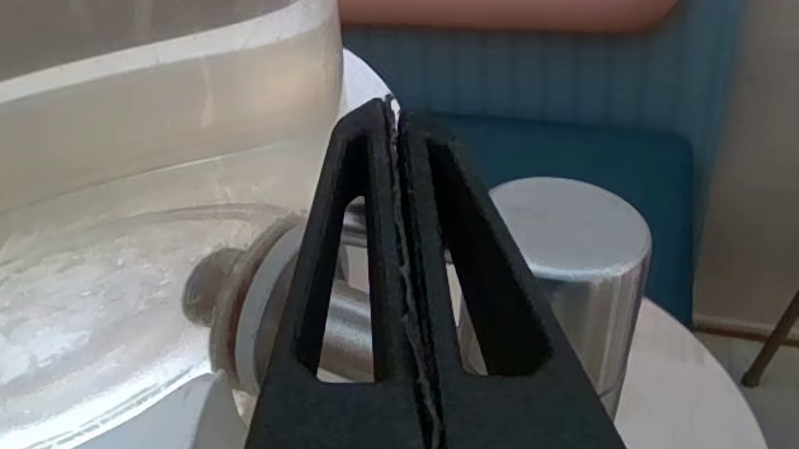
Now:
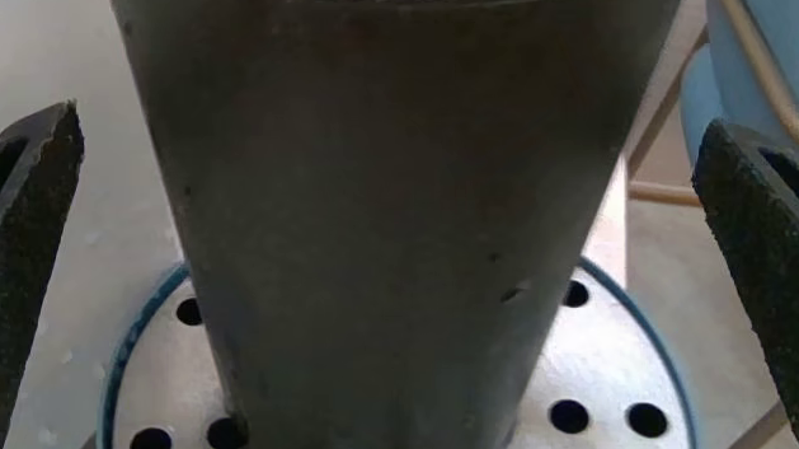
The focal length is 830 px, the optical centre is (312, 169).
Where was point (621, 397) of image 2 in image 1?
out of view
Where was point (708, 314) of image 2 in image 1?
out of view
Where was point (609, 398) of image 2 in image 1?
out of view
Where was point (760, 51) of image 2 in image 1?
out of view
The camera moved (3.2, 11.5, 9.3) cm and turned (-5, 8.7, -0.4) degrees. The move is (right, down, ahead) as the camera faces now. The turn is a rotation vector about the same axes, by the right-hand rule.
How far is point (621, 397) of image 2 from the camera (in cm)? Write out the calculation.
Match in image 1: out of view, so can't triangulate
Depth ≈ 18.9 cm
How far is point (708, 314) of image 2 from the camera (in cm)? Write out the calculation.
Match in image 1: out of view, so can't triangulate
Depth ≈ 112.3 cm
